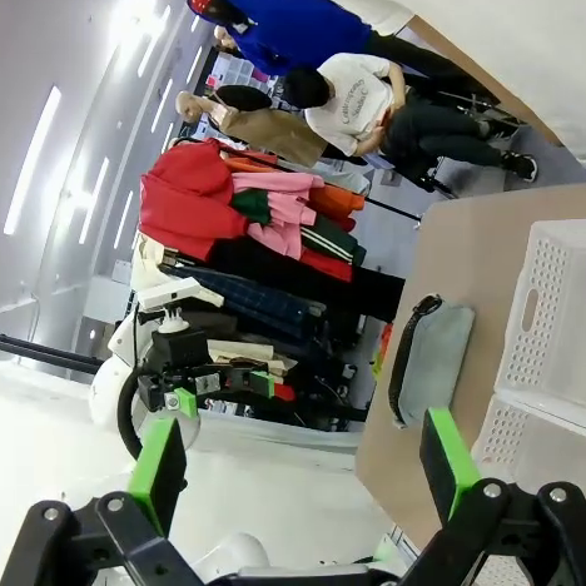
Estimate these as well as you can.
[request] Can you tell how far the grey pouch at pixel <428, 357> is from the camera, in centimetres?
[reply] around 69.5 centimetres
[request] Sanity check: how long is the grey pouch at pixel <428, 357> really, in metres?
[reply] around 0.204 metres
